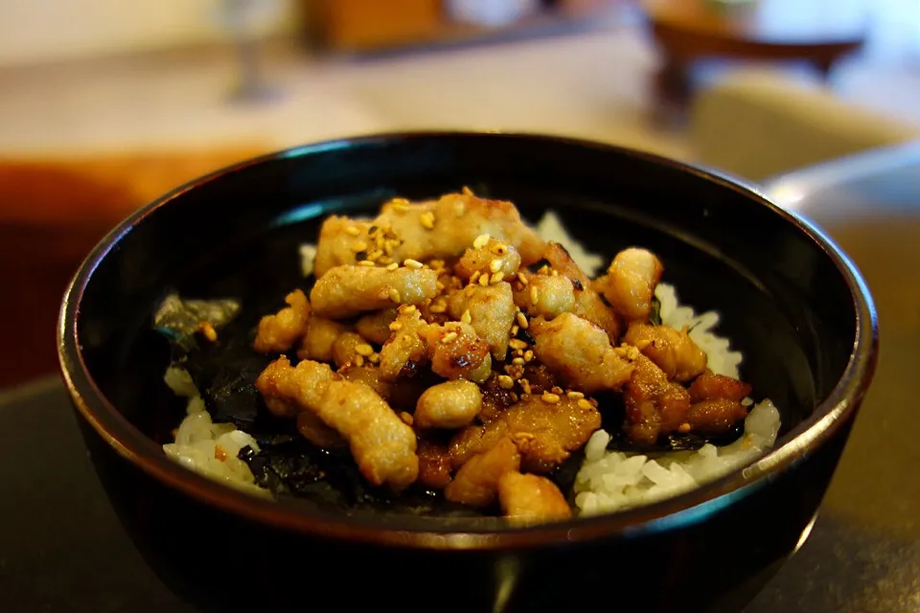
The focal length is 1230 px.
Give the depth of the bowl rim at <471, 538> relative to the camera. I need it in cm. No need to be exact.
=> Roughly 17 centimeters
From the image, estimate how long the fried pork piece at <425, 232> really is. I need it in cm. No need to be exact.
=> Roughly 4 centimeters
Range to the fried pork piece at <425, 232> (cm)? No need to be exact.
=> Roughly 25 centimeters
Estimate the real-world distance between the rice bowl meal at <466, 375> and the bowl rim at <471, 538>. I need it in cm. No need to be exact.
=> Roughly 5 centimeters
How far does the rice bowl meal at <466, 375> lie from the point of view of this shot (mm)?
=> Roughly 219 millimeters
